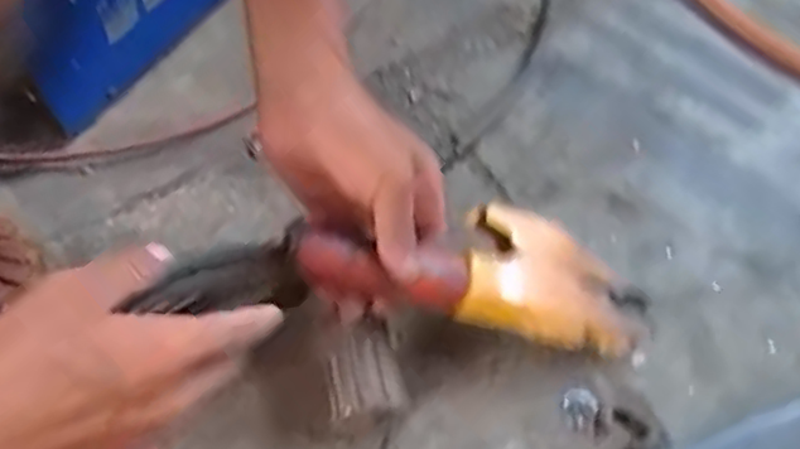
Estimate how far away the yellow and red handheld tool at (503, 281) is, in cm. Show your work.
Edges: (303, 236), (646, 330)
Real size across the line of sight: about 21.6 cm
Size in pixels = sqrt((646 - 303)^2 + (330 - 236)^2) = 356 px
Focal length: about 790 px
Distance from the camera = focal length * real size / size in pixels = 790 * 21.6 / 356 = 47.9 cm
